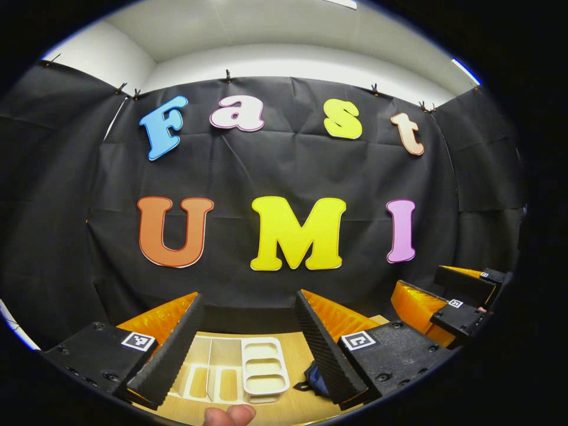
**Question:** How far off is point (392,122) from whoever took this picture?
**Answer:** Somewhere near 684 mm.

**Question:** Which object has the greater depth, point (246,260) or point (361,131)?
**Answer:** That's point (361,131).

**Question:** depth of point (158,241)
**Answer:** Close to 519 mm.

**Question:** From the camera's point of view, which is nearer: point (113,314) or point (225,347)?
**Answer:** The closer one is point (225,347).

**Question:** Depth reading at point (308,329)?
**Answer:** 100 mm, roughly.

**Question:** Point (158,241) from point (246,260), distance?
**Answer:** ~309 mm

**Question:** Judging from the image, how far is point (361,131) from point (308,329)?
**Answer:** Straight line: 845 mm.

